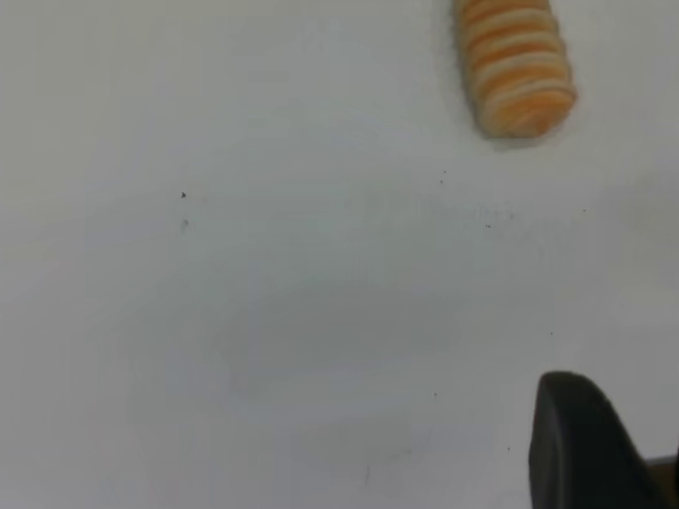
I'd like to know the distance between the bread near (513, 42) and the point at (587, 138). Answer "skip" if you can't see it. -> Around 77 millimetres.
